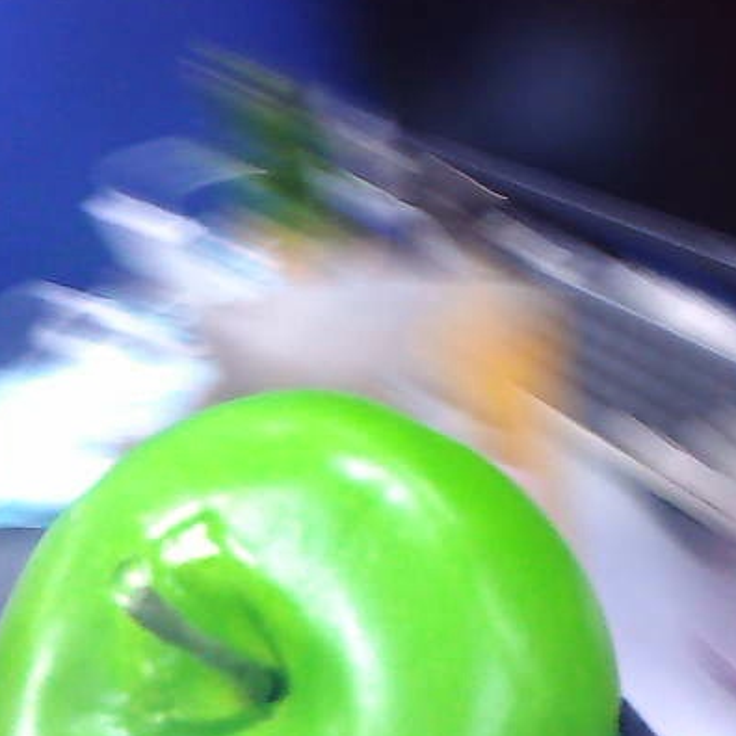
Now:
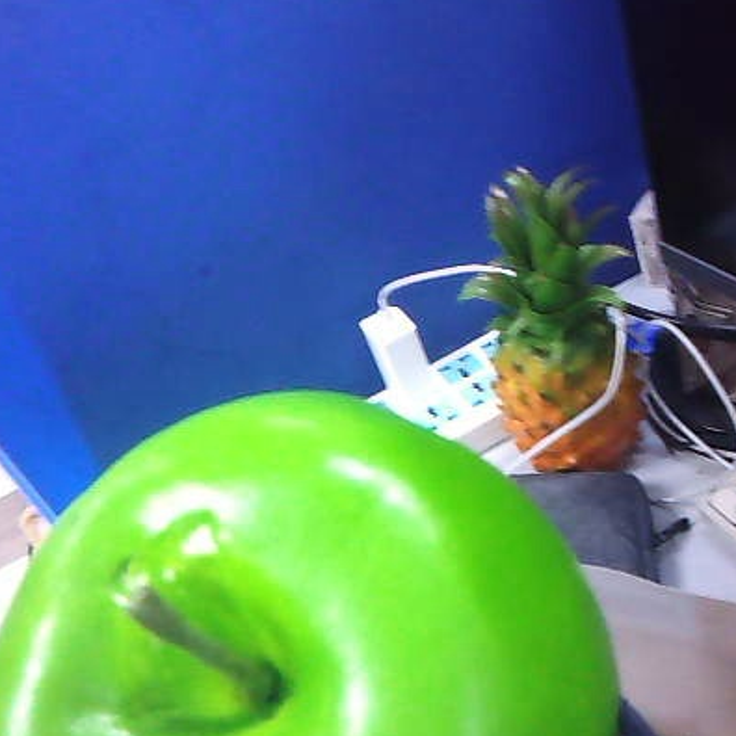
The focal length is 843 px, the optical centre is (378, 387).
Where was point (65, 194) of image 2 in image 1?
out of view
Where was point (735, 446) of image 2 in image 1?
hidden
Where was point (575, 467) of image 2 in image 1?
hidden
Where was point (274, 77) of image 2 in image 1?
out of view
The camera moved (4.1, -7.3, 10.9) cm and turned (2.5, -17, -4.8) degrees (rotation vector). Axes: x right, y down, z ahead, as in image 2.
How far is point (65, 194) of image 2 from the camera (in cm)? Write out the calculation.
Same point in image 1: out of view, so can't triangulate
Depth ≈ 57.5 cm
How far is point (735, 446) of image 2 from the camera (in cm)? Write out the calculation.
Same point in image 1: hidden, so can't triangulate
Depth ≈ 56.8 cm
